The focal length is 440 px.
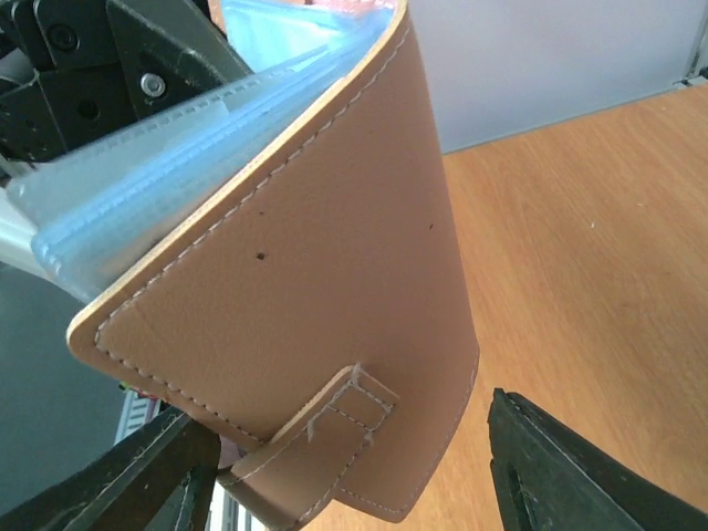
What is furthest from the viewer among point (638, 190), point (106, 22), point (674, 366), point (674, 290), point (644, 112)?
point (644, 112)

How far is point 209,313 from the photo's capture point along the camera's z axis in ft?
0.236

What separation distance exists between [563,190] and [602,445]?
12.07 inches

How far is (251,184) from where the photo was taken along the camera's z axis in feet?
0.224

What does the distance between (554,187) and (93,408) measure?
0.615 m

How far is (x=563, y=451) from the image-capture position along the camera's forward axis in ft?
0.214

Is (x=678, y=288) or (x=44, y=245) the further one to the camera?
(x=678, y=288)

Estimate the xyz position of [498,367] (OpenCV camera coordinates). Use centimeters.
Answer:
(13.9, 10.0, 41.0)

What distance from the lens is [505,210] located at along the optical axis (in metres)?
0.538

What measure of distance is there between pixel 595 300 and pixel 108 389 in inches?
21.65

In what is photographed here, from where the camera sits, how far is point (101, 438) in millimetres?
473

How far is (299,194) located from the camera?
0.073m

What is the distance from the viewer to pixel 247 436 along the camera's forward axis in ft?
0.282

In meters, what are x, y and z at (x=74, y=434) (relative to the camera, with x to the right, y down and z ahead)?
(-0.311, 0.194, 0.485)

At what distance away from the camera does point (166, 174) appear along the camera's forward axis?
0.068 metres

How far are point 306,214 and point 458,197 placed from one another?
52.6cm

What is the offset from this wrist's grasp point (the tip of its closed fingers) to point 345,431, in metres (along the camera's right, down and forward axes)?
(-0.002, 0.005, 0.005)

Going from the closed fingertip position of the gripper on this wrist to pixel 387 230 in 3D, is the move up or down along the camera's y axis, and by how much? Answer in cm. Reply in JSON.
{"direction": "up", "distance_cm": 4.0}

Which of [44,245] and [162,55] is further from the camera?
[162,55]

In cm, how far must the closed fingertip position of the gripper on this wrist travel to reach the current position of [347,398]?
0.4

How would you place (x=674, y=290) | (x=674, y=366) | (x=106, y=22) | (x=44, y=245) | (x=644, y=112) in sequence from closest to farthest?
(x=44, y=245) → (x=106, y=22) → (x=674, y=366) → (x=674, y=290) → (x=644, y=112)

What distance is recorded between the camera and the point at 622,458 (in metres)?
0.337

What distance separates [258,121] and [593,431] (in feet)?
1.276

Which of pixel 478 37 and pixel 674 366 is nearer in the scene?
pixel 674 366

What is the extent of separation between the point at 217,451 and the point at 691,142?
658 mm

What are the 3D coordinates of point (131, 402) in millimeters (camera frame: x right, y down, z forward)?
(-249, 158, 489)

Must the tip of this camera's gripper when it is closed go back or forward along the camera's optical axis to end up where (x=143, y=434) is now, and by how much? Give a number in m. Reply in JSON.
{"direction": "back", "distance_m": 0.024}
